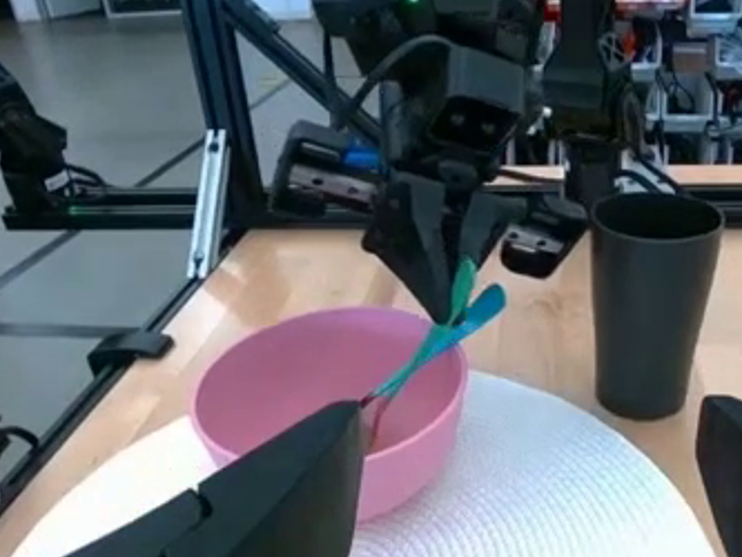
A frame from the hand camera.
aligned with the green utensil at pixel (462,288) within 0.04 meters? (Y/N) N
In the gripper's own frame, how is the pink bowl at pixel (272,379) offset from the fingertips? Left 0.122 meters; down 0.142 meters; forward 0.295 meters
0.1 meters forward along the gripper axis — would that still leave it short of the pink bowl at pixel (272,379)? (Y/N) Y
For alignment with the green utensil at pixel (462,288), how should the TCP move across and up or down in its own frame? Left 0.008 meters; down 0.070 meters
